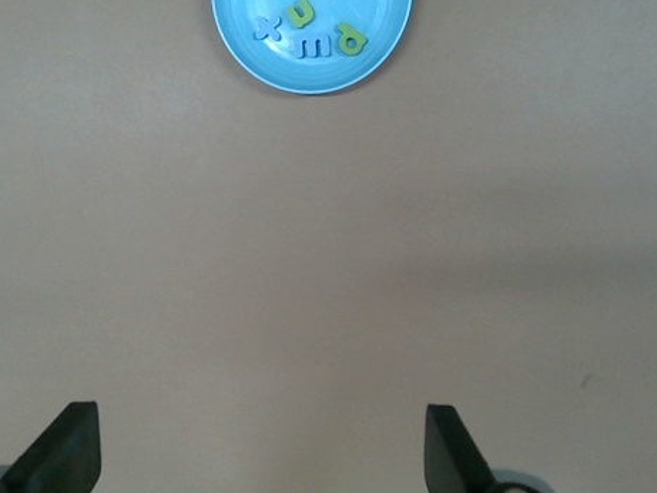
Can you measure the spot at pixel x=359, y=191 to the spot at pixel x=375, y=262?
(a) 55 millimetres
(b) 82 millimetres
(b) 82 millimetres
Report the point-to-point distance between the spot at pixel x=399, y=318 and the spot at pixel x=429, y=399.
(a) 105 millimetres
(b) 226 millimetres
(a) 105 millimetres
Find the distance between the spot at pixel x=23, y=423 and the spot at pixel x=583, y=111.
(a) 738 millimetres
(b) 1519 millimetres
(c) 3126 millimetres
(a) 738 millimetres
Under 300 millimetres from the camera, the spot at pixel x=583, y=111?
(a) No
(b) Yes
(a) No
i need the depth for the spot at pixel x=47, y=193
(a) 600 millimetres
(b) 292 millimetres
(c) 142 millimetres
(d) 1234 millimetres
(a) 600 millimetres
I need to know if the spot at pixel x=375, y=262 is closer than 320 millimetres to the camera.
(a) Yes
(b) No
(b) No
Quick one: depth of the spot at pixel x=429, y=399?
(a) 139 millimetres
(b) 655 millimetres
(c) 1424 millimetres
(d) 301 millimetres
(b) 655 millimetres
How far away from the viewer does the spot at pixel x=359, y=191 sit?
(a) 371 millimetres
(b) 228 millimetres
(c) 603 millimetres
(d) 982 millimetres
(c) 603 millimetres
